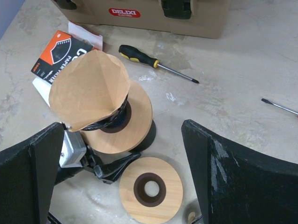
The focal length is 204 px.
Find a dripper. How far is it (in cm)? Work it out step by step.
Location: (134, 117)
Edge pixels: (101, 152), (150, 102)
Size in the image = √((150 − 101)² + (152 − 102)²) = 70 px
Real size ≈ 10.2 cm
Depth = focal length × real size / size in the image = 204 × 10.2 / 70 = 29.7 cm
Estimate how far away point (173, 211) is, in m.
0.354
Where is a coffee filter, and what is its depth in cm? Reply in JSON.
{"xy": [87, 89], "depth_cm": 24.6}
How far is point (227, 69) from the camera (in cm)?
41.4
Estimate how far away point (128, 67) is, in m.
0.491
